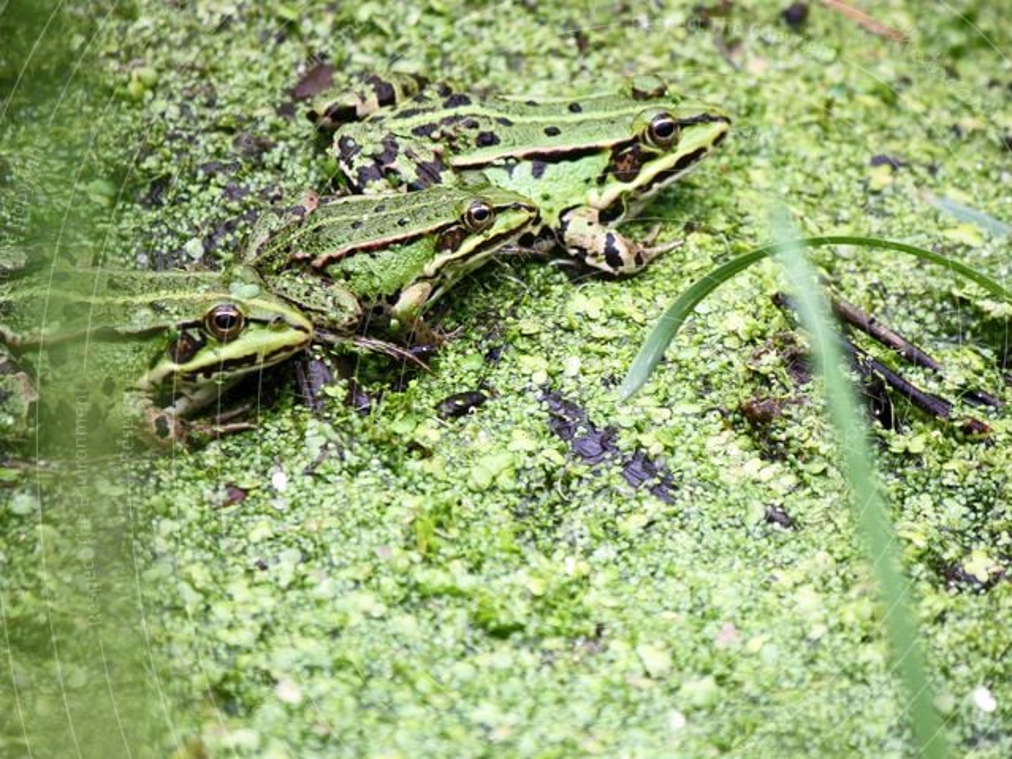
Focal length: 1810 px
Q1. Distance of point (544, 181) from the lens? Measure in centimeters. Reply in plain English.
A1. 34.1 cm or so.

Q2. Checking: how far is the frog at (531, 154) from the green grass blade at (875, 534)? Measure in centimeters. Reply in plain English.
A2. About 12.6 cm.

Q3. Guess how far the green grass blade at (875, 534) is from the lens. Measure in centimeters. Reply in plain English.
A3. I'd say 24.8 cm.

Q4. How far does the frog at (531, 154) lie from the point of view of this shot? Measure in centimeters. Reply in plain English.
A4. Looks like 34.0 cm.

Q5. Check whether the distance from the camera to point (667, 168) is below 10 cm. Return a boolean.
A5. false

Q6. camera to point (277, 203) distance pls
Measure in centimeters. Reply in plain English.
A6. That's 32.9 cm.

